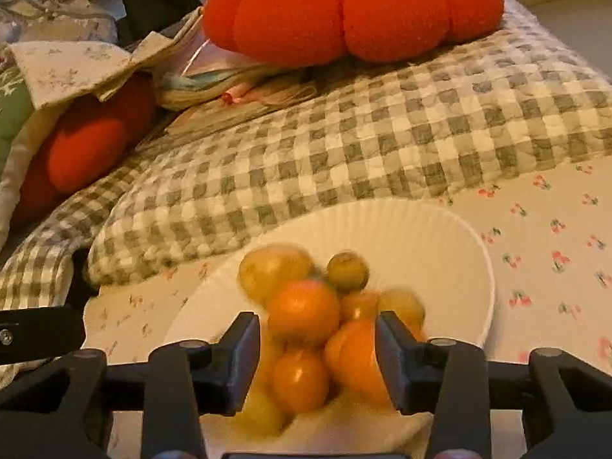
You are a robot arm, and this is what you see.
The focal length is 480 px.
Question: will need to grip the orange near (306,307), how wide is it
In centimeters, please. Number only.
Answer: 3.7

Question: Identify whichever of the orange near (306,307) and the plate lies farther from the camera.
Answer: plate

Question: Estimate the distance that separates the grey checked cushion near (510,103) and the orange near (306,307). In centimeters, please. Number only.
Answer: 24.8

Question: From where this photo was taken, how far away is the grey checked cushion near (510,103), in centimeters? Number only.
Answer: 36.6

